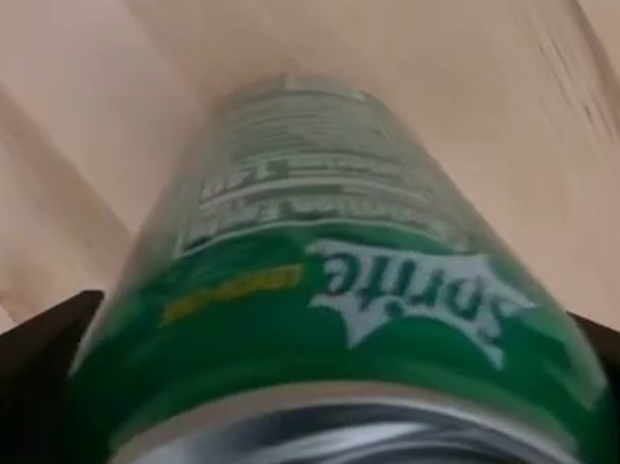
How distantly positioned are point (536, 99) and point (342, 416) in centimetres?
12.5

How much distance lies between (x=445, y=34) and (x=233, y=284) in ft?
0.351

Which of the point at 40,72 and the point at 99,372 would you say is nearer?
the point at 99,372

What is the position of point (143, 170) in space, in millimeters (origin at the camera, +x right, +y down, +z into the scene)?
(-46, -17, 154)

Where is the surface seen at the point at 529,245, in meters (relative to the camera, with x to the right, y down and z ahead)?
(0.061, 0.004, 0.170)

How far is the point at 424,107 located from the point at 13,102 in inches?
4.26

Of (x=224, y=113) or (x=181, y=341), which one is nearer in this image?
(x=181, y=341)

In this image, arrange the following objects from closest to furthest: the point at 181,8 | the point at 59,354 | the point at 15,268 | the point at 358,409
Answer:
1. the point at 358,409
2. the point at 59,354
3. the point at 181,8
4. the point at 15,268

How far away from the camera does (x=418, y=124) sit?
154 mm

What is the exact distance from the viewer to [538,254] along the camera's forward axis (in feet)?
0.560

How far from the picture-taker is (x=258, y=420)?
52 millimetres

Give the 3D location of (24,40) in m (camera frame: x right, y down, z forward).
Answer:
(-0.073, -0.049, 0.139)

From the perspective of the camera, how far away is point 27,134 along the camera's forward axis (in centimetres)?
14.9

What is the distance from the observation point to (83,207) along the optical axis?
15.8 centimetres

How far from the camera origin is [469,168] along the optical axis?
0.160 meters

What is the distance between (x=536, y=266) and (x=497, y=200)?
0.079 ft

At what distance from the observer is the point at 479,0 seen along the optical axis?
0.143 metres

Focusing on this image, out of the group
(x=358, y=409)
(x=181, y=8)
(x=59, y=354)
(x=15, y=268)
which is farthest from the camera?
(x=15, y=268)

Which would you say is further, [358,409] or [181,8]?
[181,8]

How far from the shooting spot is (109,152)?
0.498 feet

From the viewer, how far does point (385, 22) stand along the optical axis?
5.64 inches

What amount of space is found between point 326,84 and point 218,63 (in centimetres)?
2.8

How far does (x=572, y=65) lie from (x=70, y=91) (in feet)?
0.421
